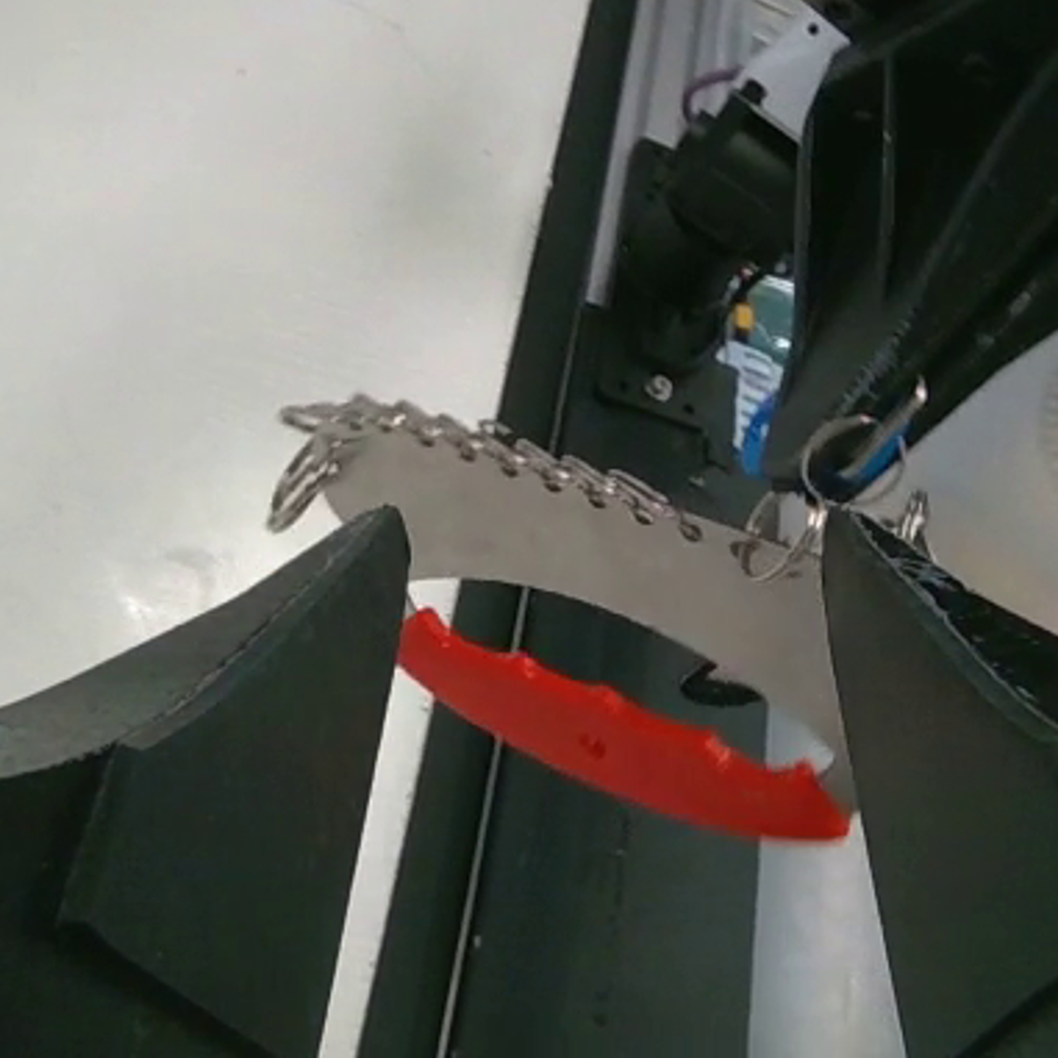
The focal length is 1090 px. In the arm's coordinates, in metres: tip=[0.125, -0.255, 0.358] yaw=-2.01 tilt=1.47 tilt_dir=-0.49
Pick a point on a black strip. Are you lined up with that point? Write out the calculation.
Black strip: at (415, 973)
Where the gripper would land, going straight down: (242, 895)
Gap right in the picture ≈ 0.071 m
Gap up in the picture ≈ -0.023 m
Picture right, in the arm's axes = (cos(yaw), sin(yaw)) = (cos(-2.01), sin(-2.01)) = (-0.425, -0.905)
Picture up, in the arm's axes = (-sin(yaw), cos(yaw)) = (0.905, -0.425)
Move = gap right * picture right + gap up * picture up = 0.071 * (-0.425, -0.905) + (-0.023) * (0.905, -0.425) = (-0.051, -0.054) m
Target = tip + move = (0.125, -0.255) + (-0.051, -0.054) = (0.074, -0.309) m
Length of the move = sqrt((-0.051)^2 + (-0.054)^2) = 0.074 m
Lined up (within 0.02 m)? 0.074 >= 0.02, so no
